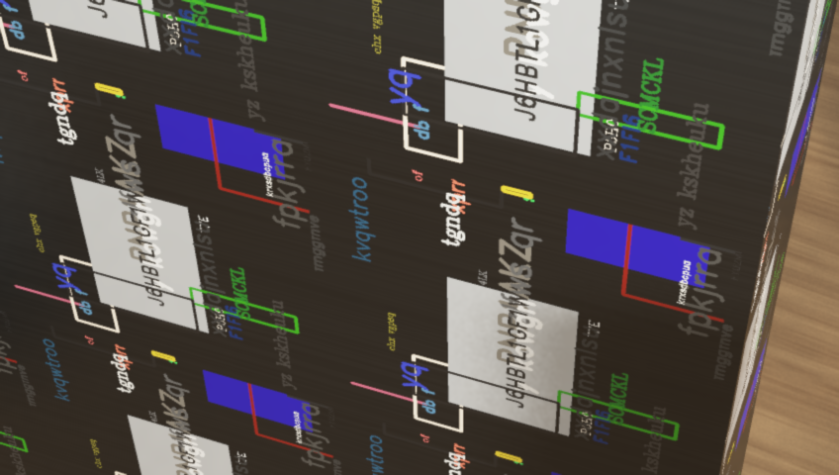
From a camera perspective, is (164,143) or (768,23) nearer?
(768,23)

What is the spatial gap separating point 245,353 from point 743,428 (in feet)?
0.342

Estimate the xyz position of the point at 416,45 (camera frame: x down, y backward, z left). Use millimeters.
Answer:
(-30, -271, 1)

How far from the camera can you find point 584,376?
0.315m

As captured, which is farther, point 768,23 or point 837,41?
point 837,41

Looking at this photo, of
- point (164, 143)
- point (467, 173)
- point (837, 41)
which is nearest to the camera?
point (467, 173)

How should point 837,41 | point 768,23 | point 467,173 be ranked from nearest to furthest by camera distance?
point 768,23
point 467,173
point 837,41

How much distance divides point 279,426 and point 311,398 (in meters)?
0.015

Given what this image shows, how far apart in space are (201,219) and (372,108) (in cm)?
5.3

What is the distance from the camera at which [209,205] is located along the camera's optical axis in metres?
0.319

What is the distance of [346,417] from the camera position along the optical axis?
35.2cm

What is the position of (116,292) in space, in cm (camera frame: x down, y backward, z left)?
(1.1, -35.0, 6.0)

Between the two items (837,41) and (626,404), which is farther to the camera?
(837,41)

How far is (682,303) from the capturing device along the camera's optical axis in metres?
0.292

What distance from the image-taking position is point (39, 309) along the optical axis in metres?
0.364

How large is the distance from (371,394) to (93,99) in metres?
0.081

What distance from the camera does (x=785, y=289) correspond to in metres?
0.543

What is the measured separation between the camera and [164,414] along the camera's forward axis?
0.376 m

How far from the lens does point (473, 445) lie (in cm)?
34.3

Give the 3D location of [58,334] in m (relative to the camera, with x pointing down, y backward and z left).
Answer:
(0.020, -0.369, 0.076)

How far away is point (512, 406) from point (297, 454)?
2.36 inches

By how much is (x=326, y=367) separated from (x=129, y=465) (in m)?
0.078

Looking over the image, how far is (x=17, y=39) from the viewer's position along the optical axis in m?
0.304
